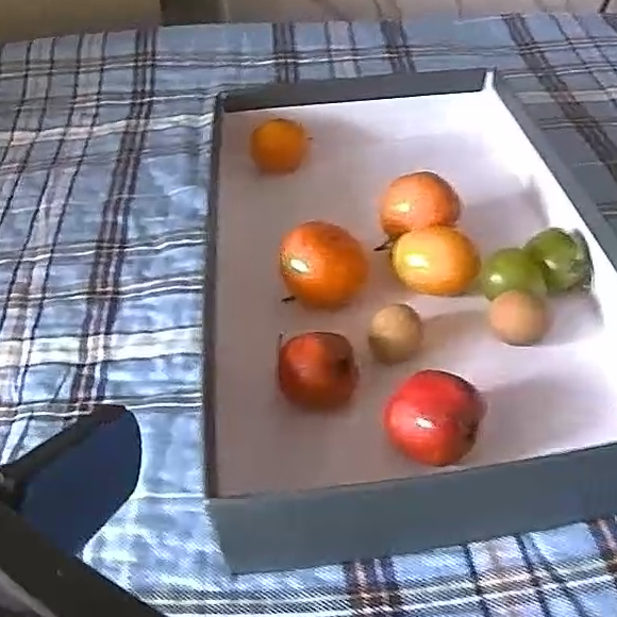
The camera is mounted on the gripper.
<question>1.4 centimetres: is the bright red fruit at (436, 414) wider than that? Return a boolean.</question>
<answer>true</answer>
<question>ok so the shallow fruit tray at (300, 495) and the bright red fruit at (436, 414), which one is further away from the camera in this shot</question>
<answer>the bright red fruit</answer>
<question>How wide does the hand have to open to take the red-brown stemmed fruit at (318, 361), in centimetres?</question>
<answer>about 3.2 centimetres</answer>
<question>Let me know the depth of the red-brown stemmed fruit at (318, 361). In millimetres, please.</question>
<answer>about 300 millimetres</answer>
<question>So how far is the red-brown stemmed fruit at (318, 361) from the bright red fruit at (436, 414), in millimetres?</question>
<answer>about 53 millimetres</answer>
